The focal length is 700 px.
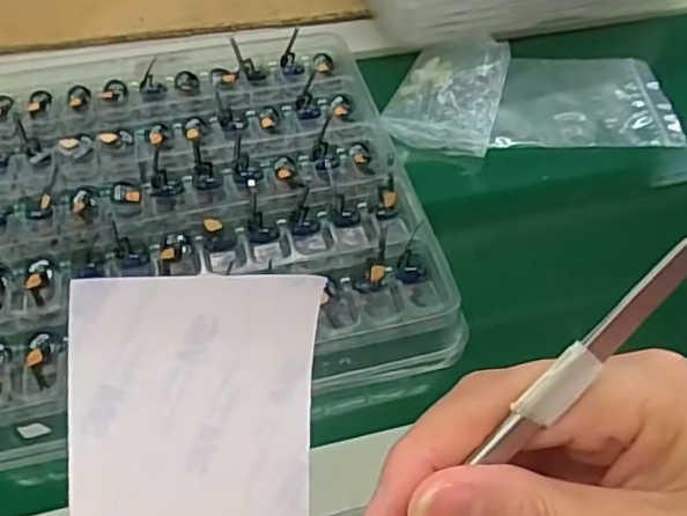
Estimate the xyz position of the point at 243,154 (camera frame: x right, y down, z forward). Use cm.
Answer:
(-6.2, -6.4, 43.2)

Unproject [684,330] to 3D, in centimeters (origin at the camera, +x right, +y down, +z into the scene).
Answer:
(43.9, 9.3, 90.0)

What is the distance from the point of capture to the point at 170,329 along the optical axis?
16.7 centimetres

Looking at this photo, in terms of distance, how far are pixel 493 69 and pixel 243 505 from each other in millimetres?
403

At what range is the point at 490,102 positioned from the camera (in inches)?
19.26

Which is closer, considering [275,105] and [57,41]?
[275,105]

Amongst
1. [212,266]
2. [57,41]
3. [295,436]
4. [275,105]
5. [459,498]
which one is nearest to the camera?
[459,498]

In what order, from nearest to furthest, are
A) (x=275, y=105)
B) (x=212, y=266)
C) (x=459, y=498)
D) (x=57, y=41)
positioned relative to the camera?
(x=459, y=498), (x=212, y=266), (x=275, y=105), (x=57, y=41)

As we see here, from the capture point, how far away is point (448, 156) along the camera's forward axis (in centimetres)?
48.0

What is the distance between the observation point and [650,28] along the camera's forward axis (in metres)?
0.582

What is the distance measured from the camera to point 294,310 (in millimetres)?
180

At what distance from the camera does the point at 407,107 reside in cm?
49.3

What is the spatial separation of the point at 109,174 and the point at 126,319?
0.937ft

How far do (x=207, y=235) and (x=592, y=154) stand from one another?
260 mm

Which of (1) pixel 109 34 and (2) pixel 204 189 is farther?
(1) pixel 109 34

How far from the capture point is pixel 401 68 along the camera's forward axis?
529mm

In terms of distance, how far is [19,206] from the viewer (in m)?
0.406

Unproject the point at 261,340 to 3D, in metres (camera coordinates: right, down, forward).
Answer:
(-0.021, 0.021, 0.179)

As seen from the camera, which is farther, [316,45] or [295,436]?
[316,45]

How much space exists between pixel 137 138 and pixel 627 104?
35.2 centimetres

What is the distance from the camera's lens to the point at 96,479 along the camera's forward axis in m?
0.165

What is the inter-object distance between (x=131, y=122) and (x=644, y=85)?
1.229 feet
